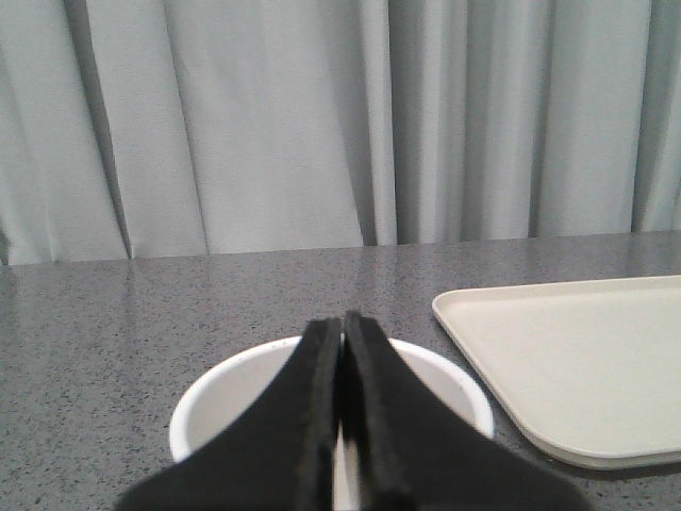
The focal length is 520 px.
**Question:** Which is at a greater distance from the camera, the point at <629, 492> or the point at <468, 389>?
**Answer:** the point at <629, 492>

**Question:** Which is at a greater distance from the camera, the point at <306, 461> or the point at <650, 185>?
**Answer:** the point at <650, 185>

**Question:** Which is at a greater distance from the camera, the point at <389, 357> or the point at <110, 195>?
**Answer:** the point at <110, 195>

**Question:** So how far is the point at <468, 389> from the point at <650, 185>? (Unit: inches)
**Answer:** 24.2 inches

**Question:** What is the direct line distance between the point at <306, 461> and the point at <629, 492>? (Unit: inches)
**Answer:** 9.4 inches

